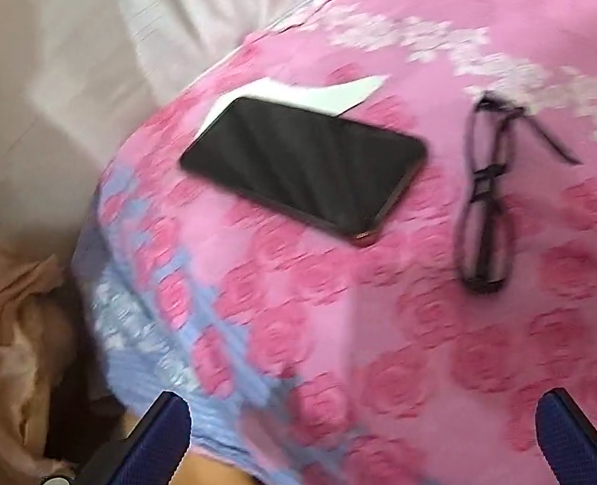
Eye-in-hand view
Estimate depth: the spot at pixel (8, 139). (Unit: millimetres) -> 293 mm, roughly.
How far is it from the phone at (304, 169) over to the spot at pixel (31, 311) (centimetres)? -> They're about 23.5 cm apart.
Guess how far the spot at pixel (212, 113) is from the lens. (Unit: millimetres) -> About 337 mm from the camera.
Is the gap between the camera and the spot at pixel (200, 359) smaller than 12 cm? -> no
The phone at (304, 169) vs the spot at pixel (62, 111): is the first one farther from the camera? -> no
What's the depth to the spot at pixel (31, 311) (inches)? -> Approximately 11.4 in.
